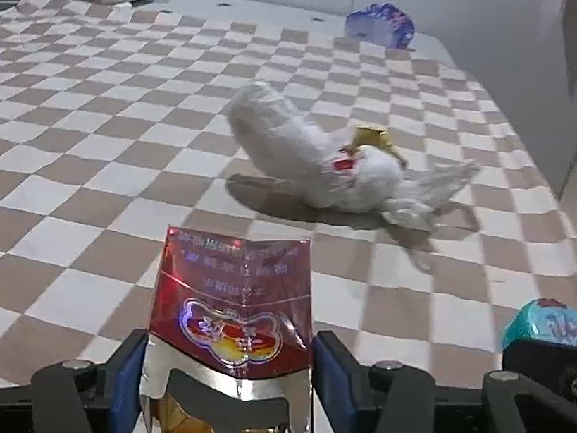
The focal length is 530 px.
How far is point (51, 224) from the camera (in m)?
0.301
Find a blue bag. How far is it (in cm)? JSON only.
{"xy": [380, 27], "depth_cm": 75.1}
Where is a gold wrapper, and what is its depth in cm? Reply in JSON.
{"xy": [376, 139], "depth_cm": 36.7}
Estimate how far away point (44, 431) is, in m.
0.077
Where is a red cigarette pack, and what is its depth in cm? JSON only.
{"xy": [233, 326], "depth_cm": 14.2}
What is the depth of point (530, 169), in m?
0.438
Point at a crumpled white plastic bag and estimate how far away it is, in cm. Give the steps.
Pixel: (320, 164)
Opposite edges: (226, 120), (444, 205)
Size in the image = √((444 − 226)² + (205 − 120)²) = 234 px
Actual size ≈ 15.6 cm
Distance = focal length × actual size / size in the image = 530 × 15.6 / 234 = 35.3 cm
